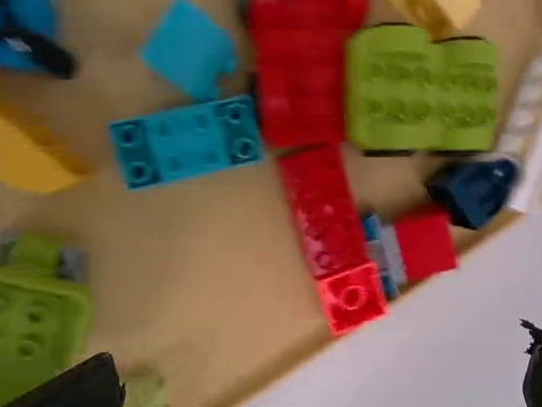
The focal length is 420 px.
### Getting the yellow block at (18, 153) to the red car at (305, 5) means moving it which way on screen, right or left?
right

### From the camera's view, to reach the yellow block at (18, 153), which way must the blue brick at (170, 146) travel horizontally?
left

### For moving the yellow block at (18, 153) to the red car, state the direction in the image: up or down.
up

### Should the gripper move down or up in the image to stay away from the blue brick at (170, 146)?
down

